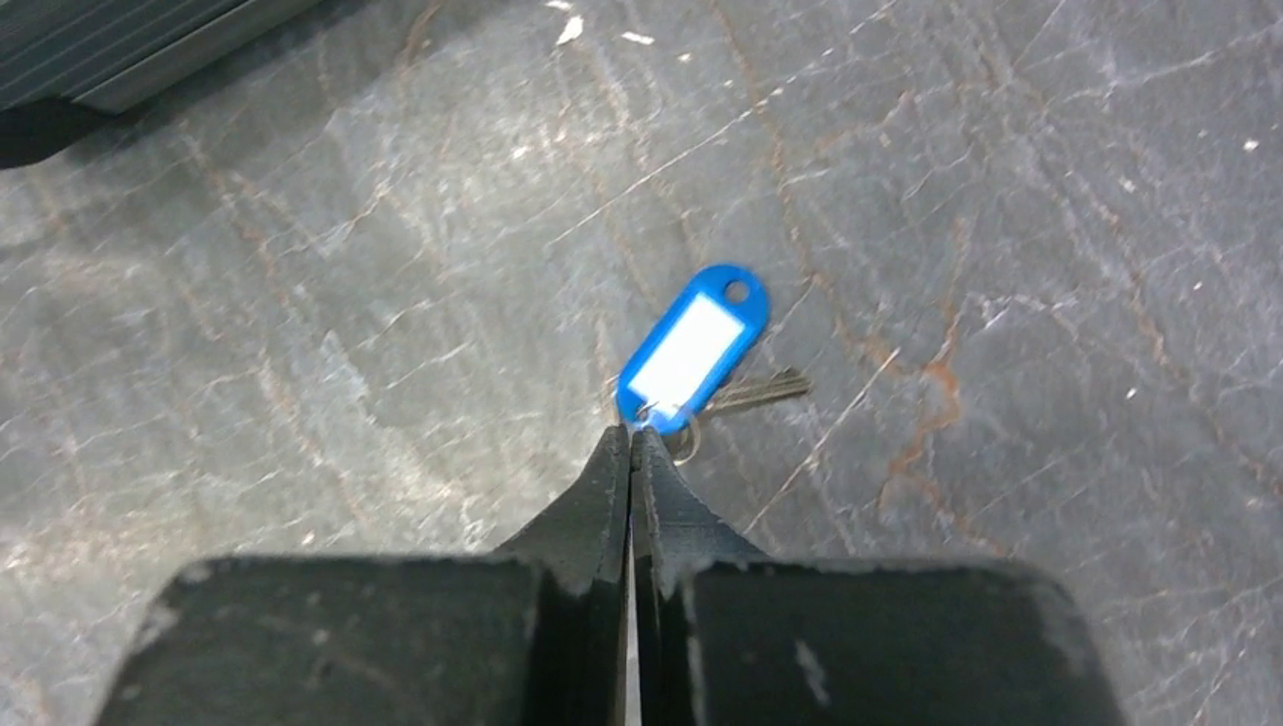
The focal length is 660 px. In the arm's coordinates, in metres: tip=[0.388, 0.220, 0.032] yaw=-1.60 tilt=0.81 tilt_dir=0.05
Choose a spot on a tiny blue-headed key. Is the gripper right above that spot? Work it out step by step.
Tiny blue-headed key: pixel (710, 325)
Where the gripper would land: (639, 421)
Offset right in the image ≈ 0.018 m
Offset up in the image ≈ 0.025 m
Image right, in the arm's axes = (cos(yaw), sin(yaw)) = (cos(-1.60), sin(-1.60)) = (-0.029, -1.000)
Image up, in the arm's axes = (-sin(yaw), cos(yaw)) = (1.000, -0.029)
Move = offset right · image right + offset up · image up = 0.018 · (-0.029, -1.000) + 0.025 · (1.000, -0.029) = (0.024, -0.019) m
New position = tip + move = (0.388, 0.220) + (0.024, -0.019) = (0.412, 0.201) m
Distance to move = √(0.024² + (-0.019)²) = 0.031 m
Lined up (within 0.02 m)? 0.031 ≥ 0.02, so no
